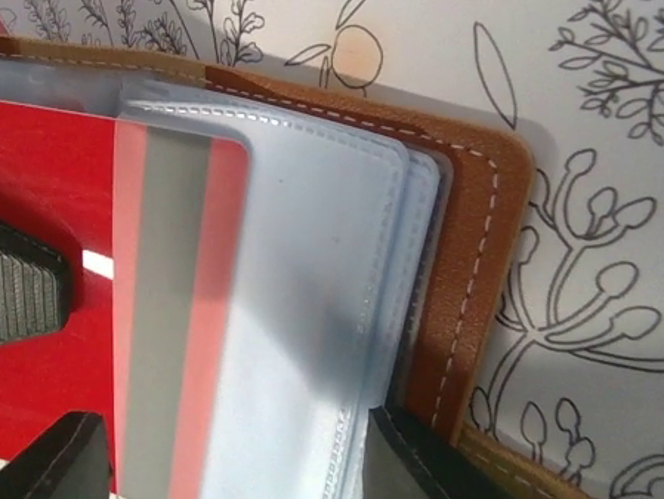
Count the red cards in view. One
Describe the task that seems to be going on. A red card is being slid into or out of a clear plastic sleeve in a brown wallet.
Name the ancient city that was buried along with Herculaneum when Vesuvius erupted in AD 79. Pompeii
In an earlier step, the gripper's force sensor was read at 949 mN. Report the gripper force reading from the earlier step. The gripper force reading was 949 mN.
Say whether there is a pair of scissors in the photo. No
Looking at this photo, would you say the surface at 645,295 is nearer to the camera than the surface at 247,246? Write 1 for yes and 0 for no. 1
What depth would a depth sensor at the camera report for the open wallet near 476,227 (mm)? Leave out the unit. 86
